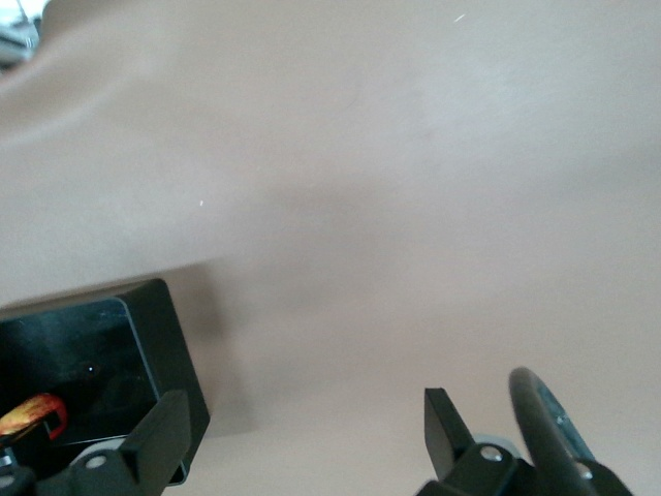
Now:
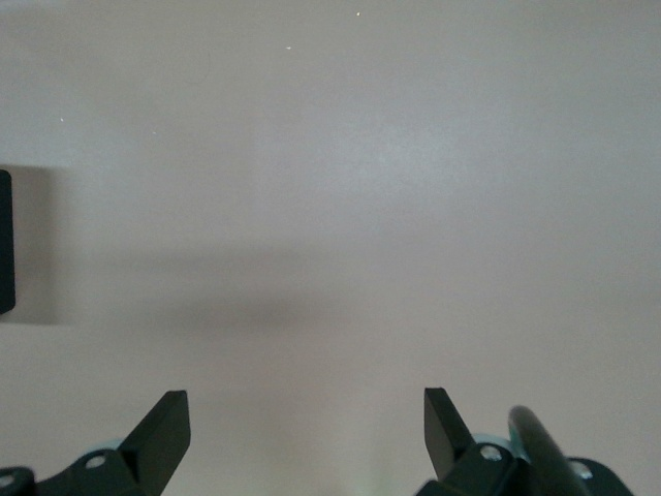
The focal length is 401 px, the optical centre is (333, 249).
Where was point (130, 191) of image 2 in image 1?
[302, 263]
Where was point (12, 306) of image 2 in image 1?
[208, 419]
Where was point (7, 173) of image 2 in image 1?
[163, 281]
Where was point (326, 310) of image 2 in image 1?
[581, 344]
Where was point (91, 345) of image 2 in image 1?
[301, 442]
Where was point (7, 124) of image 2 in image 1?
[147, 226]
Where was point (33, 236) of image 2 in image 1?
[208, 341]
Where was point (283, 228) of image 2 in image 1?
[503, 258]
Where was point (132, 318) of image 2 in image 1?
[340, 404]
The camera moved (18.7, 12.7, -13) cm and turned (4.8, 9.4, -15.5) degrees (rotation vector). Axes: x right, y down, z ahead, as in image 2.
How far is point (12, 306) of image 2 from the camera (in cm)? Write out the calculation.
Same point in image 1: (208, 419)
Lens distortion: small
With the camera's turn undone = (208, 419) rotated by (-4.8, -9.4, 15.5) degrees = (73, 421)
Disparity in y = 421 - 306 = 115 px
Pixels from centre = 421 - 249 = 172 px
Depth = (focal length * move down - pixels from centre * move ahead) / disparity = (401 * 12.7 - 172 * (-13)) / 115 = (5092.7 - (-2236)) / 115 = 7328.7 / 115 = 63.7 cm
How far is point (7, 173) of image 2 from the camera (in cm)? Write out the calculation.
Same point in image 1: (163, 281)
Lens distortion: small
With the camera's turn undone = (163, 281) rotated by (-4.8, -9.4, 15.5) degrees = (71, 258)
Disparity in y = 258 - 173 = 85 px
Pixels from centre = 258 - 249 = 9 px
Depth = (focal length * move down - pixels from centre * move ahead) / disparity = (401 * 12.7 - 9 * (-13)) / 85 = (5092.7 - (-117)) / 85 = 5209.7 / 85 = 61.3 cm
